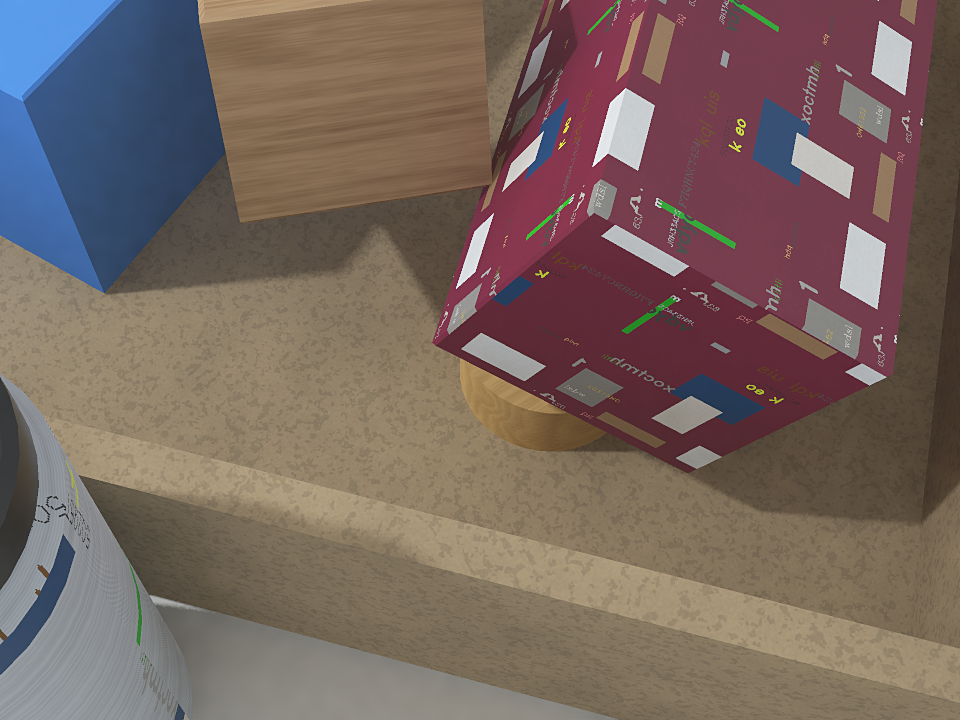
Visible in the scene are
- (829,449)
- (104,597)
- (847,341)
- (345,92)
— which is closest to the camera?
(104,597)

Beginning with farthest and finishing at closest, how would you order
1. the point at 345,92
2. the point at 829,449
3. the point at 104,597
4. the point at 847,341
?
1. the point at 829,449
2. the point at 345,92
3. the point at 847,341
4. the point at 104,597

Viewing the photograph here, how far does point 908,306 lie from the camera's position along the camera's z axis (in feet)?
1.264

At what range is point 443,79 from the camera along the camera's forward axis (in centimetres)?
30.9

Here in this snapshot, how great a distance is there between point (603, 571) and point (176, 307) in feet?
0.545

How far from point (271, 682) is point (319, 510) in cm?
8.0

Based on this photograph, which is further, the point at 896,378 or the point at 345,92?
the point at 896,378

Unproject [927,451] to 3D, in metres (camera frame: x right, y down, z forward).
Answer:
(0.121, 0.025, 0.363)

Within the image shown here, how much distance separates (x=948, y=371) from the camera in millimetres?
363

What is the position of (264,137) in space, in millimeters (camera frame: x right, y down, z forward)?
(-50, -51, 310)

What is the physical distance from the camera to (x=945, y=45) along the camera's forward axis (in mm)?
433

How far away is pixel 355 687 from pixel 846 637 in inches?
5.01

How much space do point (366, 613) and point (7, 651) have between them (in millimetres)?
112

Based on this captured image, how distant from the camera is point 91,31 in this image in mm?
317

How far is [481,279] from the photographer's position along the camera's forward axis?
300mm

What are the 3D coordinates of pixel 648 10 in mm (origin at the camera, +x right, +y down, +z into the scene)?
(35, -73, 281)

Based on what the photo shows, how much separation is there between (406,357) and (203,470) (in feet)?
0.346

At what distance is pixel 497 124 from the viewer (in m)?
0.413

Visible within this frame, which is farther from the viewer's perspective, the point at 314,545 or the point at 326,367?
the point at 326,367

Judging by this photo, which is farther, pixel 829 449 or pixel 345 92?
pixel 829 449

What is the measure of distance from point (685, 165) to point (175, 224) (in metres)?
0.179

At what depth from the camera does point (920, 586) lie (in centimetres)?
33.8

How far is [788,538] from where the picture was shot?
13.79 inches
